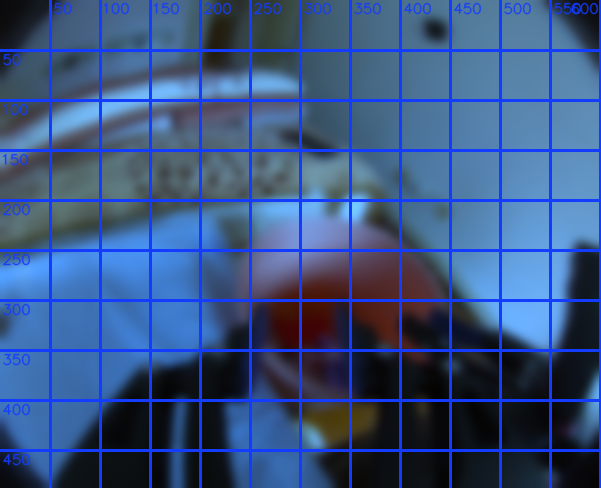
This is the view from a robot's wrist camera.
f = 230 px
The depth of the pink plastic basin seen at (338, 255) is 31.6 cm.
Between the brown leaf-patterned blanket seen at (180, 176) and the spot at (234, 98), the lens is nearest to the brown leaf-patterned blanket seen at (180, 176).
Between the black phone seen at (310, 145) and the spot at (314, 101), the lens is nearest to the black phone seen at (310, 145).
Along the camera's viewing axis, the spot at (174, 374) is 6.8 cm out.
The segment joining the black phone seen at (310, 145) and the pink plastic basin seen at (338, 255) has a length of 32.3 cm.
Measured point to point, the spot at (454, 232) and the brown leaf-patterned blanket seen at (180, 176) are 122.0 cm apart.
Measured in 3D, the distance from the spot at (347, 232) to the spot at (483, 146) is 105.1 cm.
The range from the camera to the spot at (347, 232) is 30.0 cm.
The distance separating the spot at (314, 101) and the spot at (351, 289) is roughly 195.9 cm.
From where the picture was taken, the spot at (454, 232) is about 102.6 cm away.
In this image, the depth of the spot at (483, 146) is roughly 77.0 cm.
